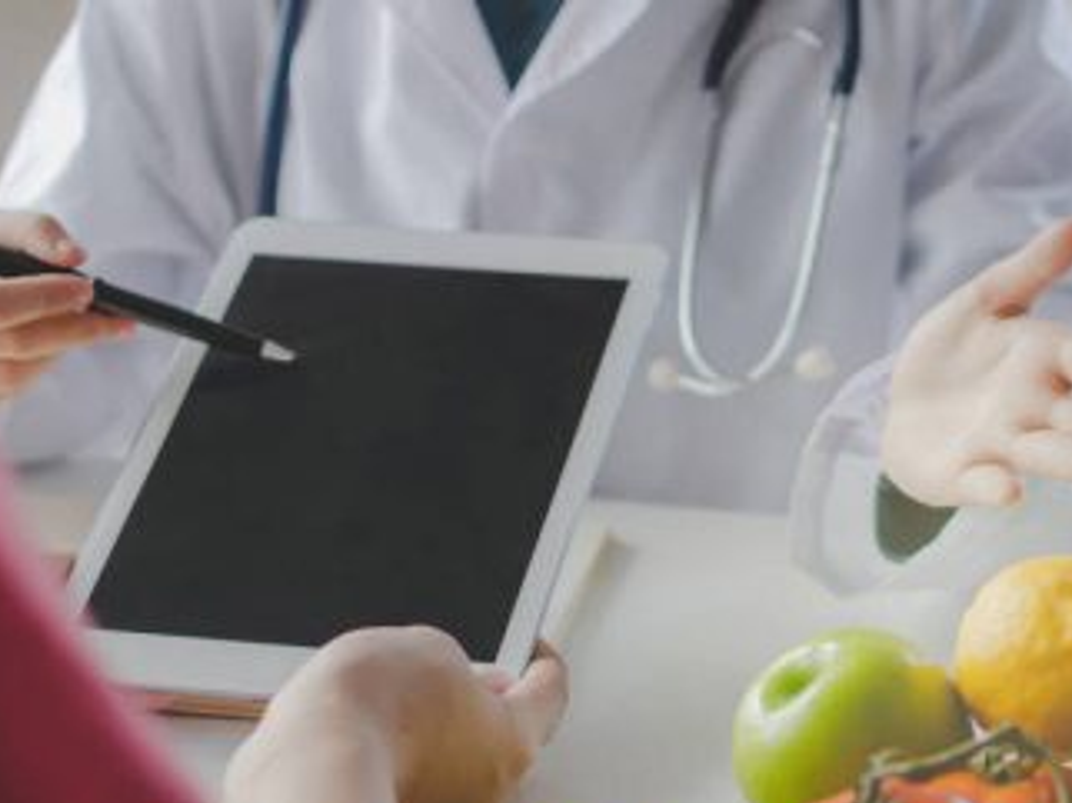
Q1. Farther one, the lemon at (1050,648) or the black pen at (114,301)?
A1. black pen

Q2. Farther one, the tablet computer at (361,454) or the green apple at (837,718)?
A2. tablet computer

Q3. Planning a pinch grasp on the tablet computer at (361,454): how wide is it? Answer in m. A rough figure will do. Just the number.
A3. 0.19

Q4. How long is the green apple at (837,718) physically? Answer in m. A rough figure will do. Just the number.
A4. 0.08

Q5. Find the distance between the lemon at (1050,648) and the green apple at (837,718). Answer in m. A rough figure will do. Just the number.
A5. 0.08

